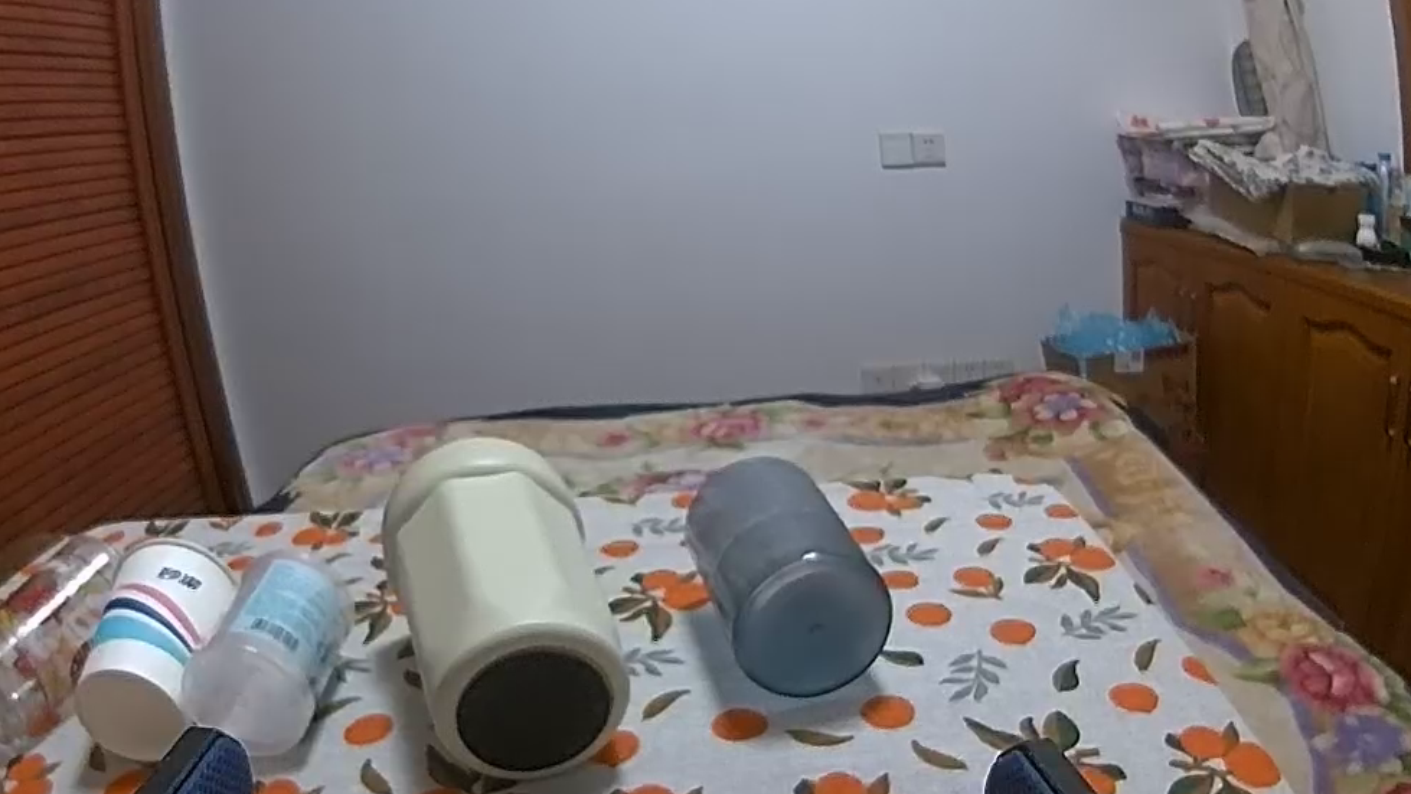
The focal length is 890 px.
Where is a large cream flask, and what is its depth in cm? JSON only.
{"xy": [508, 617], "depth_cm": 28.5}
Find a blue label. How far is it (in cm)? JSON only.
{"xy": [293, 604], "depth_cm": 34.9}
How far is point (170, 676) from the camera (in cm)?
31.9
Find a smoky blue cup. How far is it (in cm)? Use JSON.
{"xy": [789, 574], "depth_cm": 31.8}
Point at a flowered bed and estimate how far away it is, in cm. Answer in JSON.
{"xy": [1293, 653], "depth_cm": 65.3}
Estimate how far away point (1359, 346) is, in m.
1.125
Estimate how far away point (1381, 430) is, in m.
1.083
